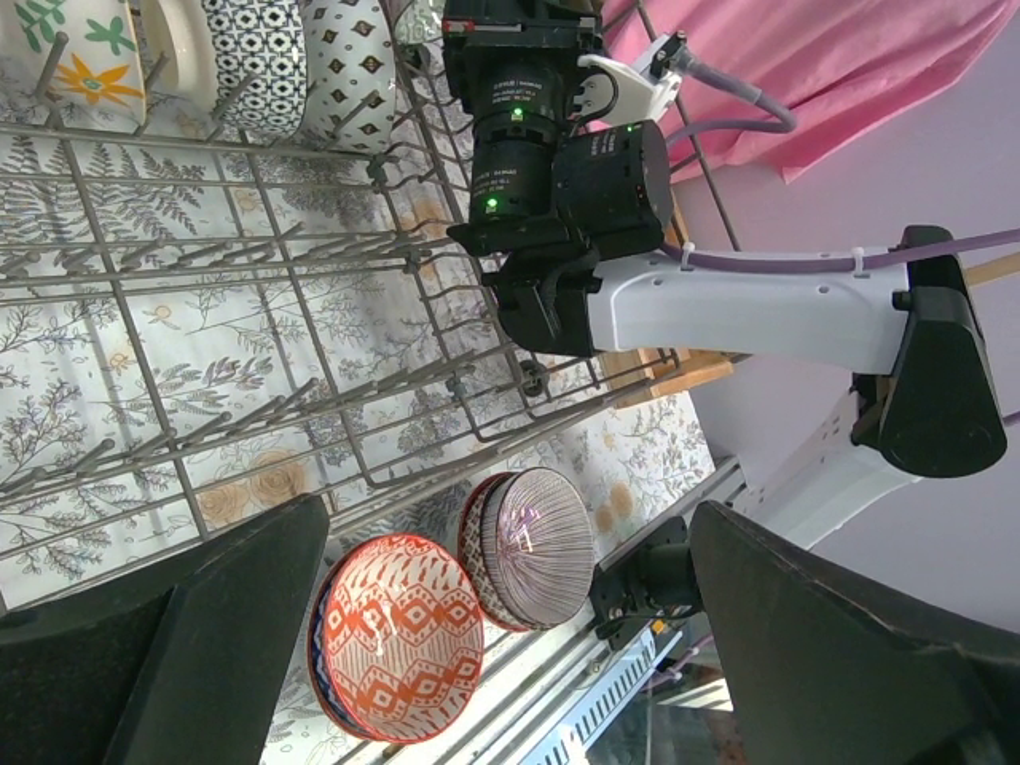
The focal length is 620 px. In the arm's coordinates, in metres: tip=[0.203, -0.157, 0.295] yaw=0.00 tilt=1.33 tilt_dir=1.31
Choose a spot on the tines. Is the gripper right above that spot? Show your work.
Tines: at (239, 423)
Going straight down, the gripper lands at: (129, 546)
Offset right in the picture ≈ 0.049 m
Offset up in the picture ≈ 0.081 m
Picture right, in the arm's axes = (cos(yaw), sin(yaw)) = (cos(0.00), sin(0.00)) = (1.000, 0.000)
Picture up, in the arm's axes = (-sin(yaw), cos(yaw)) = (0.000, 1.000)
Move = offset right · picture right + offset up · picture up = 0.049 · (1.000, 0.000) + 0.081 · (0.000, 1.000) = (0.049, 0.081) m
Goal = tip + move = (0.203, -0.157) + (0.049, 0.081) = (0.252, -0.076) m
Length of the move = √(0.049² + 0.081²) = 0.095 m
Lined up (within 0.02 m)? 0.095 ≥ 0.02, so no
